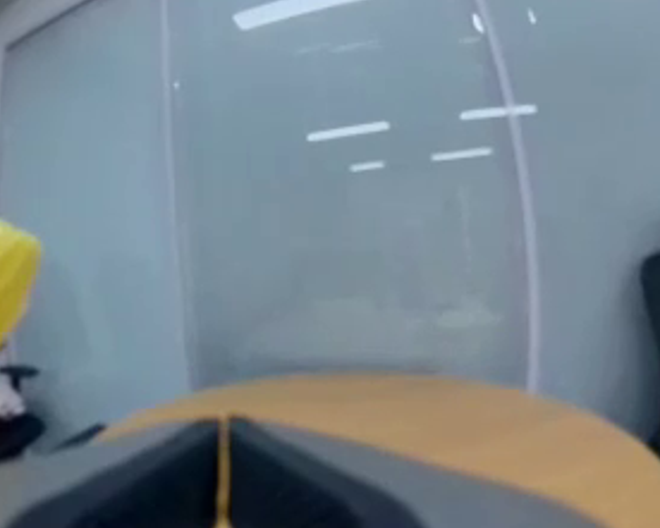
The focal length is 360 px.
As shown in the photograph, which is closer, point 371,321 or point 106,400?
point 371,321

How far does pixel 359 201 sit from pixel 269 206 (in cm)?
27.9

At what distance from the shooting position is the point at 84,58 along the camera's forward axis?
1176 mm

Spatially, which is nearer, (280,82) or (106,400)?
(280,82)

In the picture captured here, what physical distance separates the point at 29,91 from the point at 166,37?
822 millimetres

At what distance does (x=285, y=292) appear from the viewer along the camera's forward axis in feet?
3.69

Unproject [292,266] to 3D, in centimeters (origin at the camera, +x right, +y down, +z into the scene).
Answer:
(-11.2, 0.8, 111.9)

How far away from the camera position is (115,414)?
1229mm

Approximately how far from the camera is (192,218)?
1148 millimetres

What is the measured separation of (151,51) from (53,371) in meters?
1.46

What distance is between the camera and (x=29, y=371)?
1133 millimetres

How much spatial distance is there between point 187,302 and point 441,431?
0.86 metres

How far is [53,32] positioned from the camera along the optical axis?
1.19 m

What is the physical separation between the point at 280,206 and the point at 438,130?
0.52m

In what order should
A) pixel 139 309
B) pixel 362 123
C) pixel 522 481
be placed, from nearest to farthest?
pixel 522 481 → pixel 362 123 → pixel 139 309

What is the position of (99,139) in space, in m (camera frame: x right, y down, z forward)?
(-0.892, -0.505, 1.181)

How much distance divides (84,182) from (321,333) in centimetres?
109.5

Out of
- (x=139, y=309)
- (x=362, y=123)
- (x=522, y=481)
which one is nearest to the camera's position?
(x=522, y=481)

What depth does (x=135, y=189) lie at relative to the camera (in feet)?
3.84

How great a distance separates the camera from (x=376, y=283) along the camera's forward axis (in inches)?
43.06

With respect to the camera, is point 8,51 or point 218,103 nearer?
point 218,103

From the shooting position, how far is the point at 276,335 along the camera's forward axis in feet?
3.71

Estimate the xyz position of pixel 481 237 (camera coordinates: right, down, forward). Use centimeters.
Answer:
(43.4, -7.1, 105.1)
